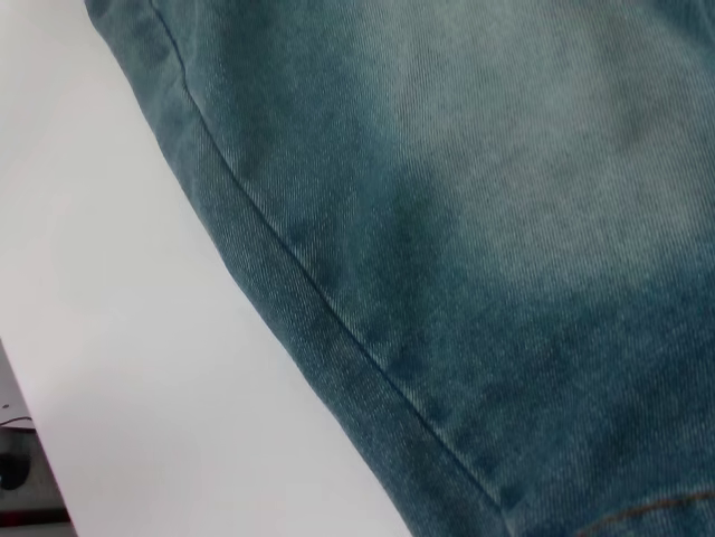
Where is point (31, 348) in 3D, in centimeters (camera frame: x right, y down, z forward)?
(-14.7, 3.5, 30.2)

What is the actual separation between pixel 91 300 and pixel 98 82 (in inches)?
4.30

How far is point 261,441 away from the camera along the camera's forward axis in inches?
9.57

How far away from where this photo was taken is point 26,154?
0.34 m

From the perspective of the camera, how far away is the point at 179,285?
0.28 m

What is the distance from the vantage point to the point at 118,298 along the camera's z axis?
289 millimetres

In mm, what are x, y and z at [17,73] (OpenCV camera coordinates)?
(-181, -103, 356)

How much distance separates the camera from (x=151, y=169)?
0.30 m

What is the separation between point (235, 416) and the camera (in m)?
0.25

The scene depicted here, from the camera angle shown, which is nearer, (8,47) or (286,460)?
(286,460)

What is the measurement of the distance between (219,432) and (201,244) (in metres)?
0.08

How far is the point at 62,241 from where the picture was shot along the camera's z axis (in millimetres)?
311

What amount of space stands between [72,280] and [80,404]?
0.06m

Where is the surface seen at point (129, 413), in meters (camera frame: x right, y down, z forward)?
(-0.094, 0.057, 0.271)

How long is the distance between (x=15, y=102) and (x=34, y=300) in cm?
11.1

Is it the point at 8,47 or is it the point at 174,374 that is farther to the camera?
the point at 8,47

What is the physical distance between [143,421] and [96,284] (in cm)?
6.7

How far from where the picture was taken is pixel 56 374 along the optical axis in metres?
0.29

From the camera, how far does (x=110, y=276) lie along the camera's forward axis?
294 millimetres

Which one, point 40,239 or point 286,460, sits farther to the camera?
point 40,239

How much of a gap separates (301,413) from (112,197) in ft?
0.46
